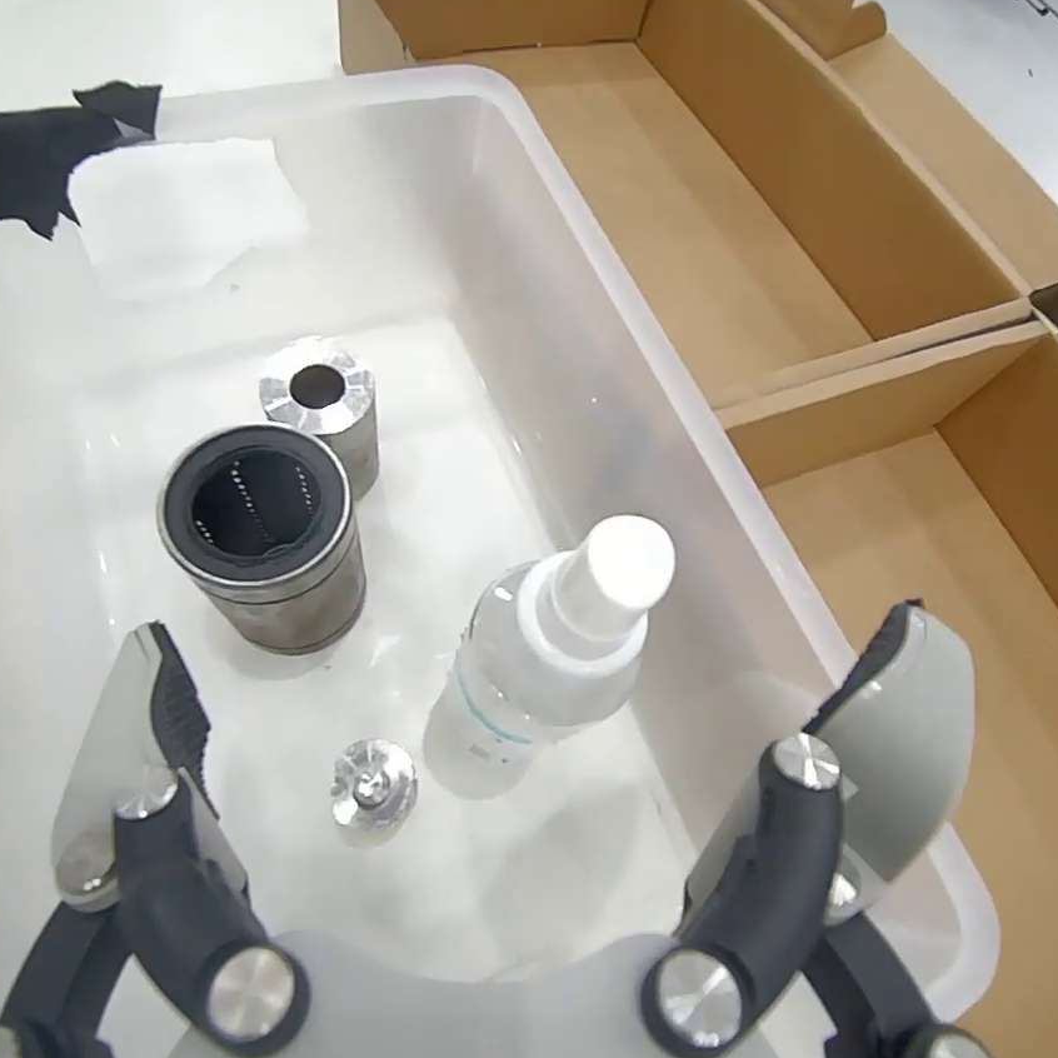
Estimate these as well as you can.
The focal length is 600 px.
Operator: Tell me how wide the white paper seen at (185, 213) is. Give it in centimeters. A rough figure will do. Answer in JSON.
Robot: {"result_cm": 5}
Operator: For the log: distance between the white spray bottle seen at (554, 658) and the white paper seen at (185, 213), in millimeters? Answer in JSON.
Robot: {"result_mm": 198}
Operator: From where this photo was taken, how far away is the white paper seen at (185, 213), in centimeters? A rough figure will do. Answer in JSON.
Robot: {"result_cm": 20}
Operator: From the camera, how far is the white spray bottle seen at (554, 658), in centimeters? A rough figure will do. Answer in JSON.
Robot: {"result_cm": 11}
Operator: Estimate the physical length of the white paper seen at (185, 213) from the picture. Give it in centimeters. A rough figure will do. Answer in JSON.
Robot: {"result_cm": 7}
